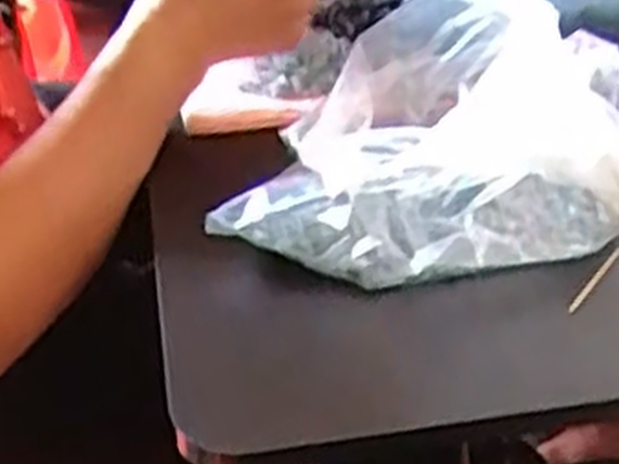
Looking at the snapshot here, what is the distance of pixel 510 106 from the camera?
1.616ft

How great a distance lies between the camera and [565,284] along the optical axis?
53.0 centimetres

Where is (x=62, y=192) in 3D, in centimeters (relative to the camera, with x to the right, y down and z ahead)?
(-12.7, -2.0, 55.5)

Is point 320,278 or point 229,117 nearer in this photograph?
point 320,278

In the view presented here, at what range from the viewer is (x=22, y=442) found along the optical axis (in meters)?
0.69

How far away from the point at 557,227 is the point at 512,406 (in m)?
0.12

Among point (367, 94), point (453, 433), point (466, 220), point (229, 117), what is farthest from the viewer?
point (229, 117)

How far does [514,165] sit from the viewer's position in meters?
0.49

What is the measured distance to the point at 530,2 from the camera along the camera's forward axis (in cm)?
55.4

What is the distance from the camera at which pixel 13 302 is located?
0.55m

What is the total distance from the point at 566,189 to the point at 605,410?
4.77 inches

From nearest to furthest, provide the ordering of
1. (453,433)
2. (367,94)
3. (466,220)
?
(453,433), (466,220), (367,94)

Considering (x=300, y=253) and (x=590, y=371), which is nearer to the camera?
(x=590, y=371)

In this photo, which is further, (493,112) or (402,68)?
(402,68)

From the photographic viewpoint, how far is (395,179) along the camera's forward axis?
1.647 ft

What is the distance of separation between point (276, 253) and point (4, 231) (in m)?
0.14

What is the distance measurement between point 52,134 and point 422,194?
20.1cm

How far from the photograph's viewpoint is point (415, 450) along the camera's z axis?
46.7cm

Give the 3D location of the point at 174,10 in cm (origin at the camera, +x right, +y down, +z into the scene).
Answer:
(-7.5, -12.2, 58.9)

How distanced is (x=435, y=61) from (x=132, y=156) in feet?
0.58

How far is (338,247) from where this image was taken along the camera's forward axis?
521 millimetres

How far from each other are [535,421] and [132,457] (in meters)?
0.35

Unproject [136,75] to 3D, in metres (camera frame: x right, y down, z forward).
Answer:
(-0.093, -0.084, 0.573)
